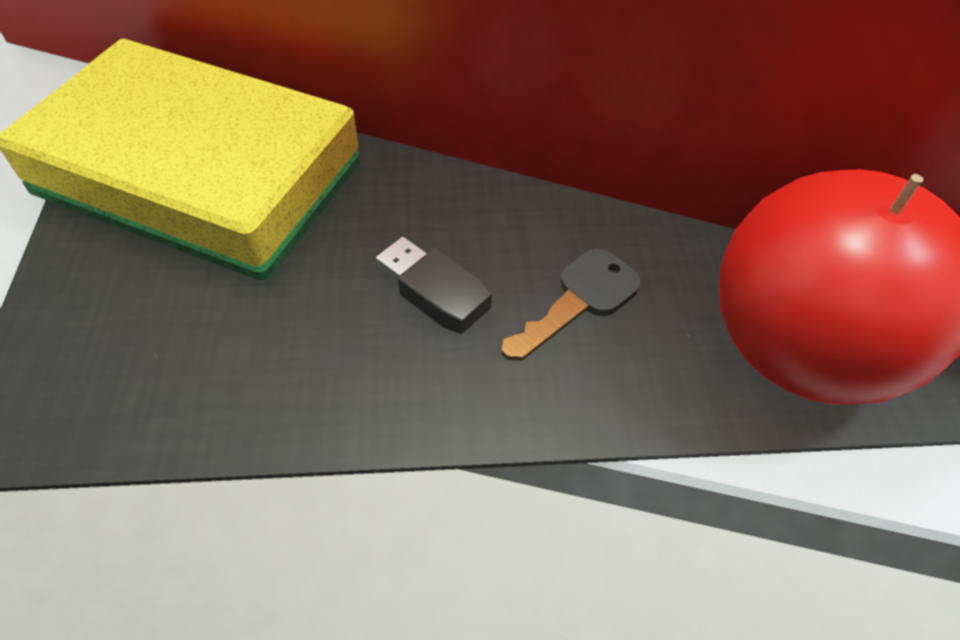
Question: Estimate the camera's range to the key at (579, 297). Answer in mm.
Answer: Approx. 221mm

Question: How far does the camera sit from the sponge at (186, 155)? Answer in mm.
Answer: Approx. 223mm

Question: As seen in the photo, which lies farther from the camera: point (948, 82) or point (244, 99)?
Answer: Point (244, 99)

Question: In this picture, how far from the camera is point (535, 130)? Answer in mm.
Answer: Approx. 240mm

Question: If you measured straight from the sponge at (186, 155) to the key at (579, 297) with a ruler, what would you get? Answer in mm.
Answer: Approx. 131mm

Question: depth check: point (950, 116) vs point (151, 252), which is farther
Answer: Point (151, 252)

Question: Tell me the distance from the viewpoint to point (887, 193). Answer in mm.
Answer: Approx. 172mm

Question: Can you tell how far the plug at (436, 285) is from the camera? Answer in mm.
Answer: Approx. 214mm

